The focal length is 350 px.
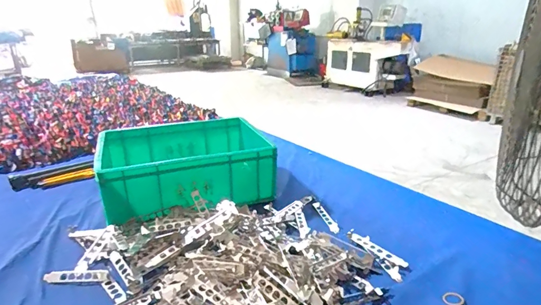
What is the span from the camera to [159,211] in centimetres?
79.2

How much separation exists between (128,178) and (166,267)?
22.2 centimetres

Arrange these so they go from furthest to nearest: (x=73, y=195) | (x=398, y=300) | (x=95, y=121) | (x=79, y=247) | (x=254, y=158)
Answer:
1. (x=95, y=121)
2. (x=73, y=195)
3. (x=254, y=158)
4. (x=79, y=247)
5. (x=398, y=300)

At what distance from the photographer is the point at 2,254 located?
705 mm

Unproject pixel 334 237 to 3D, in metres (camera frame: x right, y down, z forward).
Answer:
(0.130, 0.172, 0.717)

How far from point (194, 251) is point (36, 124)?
118.4 cm

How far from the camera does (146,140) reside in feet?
3.357

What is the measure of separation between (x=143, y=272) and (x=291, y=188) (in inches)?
18.26

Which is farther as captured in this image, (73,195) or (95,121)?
(95,121)

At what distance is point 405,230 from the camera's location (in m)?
0.768

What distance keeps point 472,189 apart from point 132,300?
2.618 metres

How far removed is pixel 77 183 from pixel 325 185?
2.323 feet

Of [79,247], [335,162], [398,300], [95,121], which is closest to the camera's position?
[398,300]

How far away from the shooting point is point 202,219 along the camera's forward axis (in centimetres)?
73.2

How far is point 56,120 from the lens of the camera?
5.078 feet

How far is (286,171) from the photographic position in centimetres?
107.0

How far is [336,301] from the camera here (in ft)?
1.823

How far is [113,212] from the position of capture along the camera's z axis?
31.23 inches

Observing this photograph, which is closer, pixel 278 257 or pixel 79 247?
pixel 278 257

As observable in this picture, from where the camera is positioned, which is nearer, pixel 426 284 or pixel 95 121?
pixel 426 284

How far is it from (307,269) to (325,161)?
23.52 inches

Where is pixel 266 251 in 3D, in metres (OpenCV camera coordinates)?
(-0.007, 0.176, 0.631)

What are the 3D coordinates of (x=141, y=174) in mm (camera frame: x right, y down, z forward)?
(-273, 46, 750)
